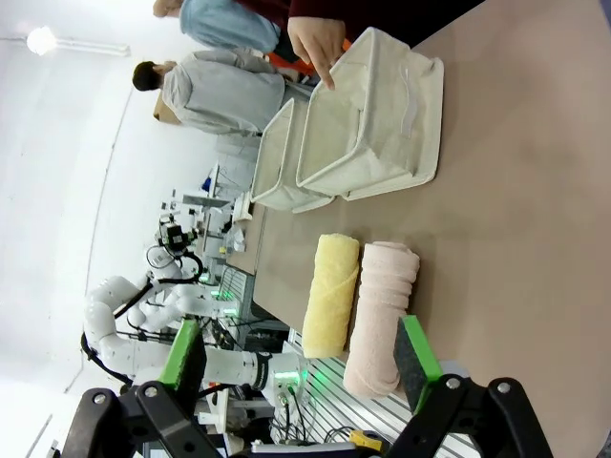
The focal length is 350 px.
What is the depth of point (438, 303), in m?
0.426
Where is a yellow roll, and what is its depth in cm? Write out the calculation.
Position in the image: (336, 261)
Edges: (320, 357), (341, 235)
Size in the image = √((341 - 320)² + (357 - 235)²) = 124 px
Real size ≈ 21.8 cm
Distance = focal length · real size / size in the image = 350 · 21.8 / 124 = 61.5 cm
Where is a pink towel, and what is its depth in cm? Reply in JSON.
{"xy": [389, 264], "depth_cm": 44.5}
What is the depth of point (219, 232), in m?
4.030
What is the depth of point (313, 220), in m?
0.863
